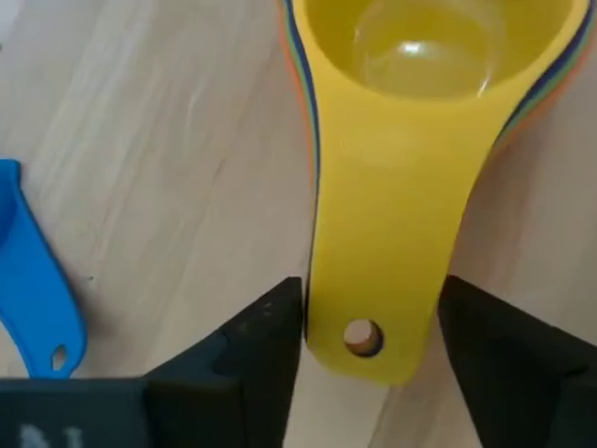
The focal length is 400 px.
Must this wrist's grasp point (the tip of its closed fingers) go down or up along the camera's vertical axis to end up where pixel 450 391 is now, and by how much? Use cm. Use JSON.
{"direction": "down", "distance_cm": 3.7}

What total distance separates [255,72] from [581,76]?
127 mm

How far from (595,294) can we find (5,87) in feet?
0.885

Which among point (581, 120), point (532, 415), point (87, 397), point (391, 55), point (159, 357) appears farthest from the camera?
point (159, 357)

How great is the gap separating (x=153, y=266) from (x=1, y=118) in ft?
0.368

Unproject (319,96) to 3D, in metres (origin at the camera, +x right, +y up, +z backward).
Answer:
(0.004, 0.027, -0.085)

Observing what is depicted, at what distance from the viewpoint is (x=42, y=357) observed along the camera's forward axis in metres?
0.164

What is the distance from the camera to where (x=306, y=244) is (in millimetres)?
155

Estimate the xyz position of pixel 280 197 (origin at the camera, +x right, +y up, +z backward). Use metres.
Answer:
(-0.007, 0.011, -0.161)

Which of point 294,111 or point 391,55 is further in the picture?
point 294,111

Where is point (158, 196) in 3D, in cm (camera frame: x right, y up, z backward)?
(-5.9, 1.2, -17.5)

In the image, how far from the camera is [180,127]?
0.178 metres

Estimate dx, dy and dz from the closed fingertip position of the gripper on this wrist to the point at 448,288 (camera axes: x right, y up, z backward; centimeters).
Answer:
(1.7, 0.5, 1.4)

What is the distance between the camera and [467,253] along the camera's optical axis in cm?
14.0

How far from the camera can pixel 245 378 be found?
0.062 meters

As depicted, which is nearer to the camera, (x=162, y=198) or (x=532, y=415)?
(x=532, y=415)

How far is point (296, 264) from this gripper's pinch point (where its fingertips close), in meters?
0.051

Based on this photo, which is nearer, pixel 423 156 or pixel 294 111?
pixel 423 156

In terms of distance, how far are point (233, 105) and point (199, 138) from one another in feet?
0.066

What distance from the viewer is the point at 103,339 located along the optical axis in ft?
0.557

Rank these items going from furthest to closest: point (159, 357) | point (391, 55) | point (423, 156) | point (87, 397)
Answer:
point (159, 357)
point (391, 55)
point (423, 156)
point (87, 397)

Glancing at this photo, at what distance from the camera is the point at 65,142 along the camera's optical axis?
7.56 inches

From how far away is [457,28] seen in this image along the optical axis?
0.109 metres

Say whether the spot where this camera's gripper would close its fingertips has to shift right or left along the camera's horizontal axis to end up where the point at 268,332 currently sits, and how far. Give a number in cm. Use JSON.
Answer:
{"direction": "left", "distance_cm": 2.4}

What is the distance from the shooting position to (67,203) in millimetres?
186

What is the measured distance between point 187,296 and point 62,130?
10.1 centimetres

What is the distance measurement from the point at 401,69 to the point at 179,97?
105 mm
